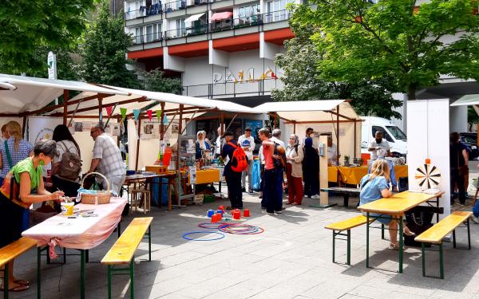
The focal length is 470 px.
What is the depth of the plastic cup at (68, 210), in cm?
526.6
